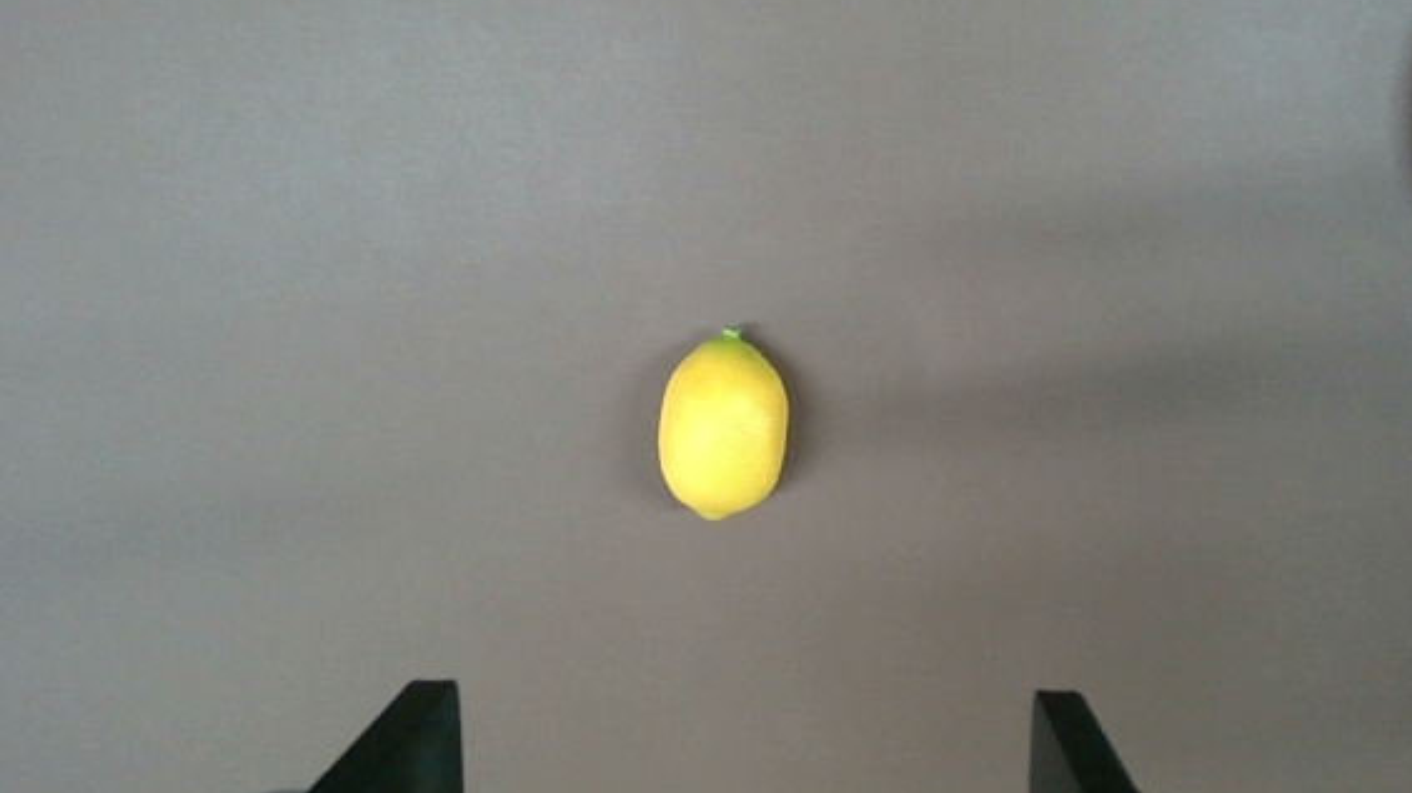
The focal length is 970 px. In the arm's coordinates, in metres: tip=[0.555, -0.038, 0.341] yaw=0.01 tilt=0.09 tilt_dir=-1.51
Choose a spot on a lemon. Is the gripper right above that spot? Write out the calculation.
Lemon: pixel (727, 409)
Spot straight below the gripper: (784, 386)
Offset right in the picture ≈ -0.027 m
Offset up in the picture ≈ -0.006 m
Picture right, in the arm's axes = (cos(yaw), sin(yaw)) = (cos(0.01), sin(0.01)) = (1.000, 0.010)
Picture up, in the arm's axes = (-sin(yaw), cos(yaw)) = (-0.010, 1.000)
Move = offset right × picture right + offset up × picture up = -0.027 × (1.000, 0.010) + (-0.006) × (-0.010, 1.000) = (-0.027, -0.006) m
New position = tip + move = (0.555, -0.038) + (-0.027, -0.006) = (0.528, -0.044) m
Distance to move = √((-0.027)² + (-0.006)²) = 0.028 m
Lined up (within 0.02 m)? 0.028 ≥ 0.02, so no
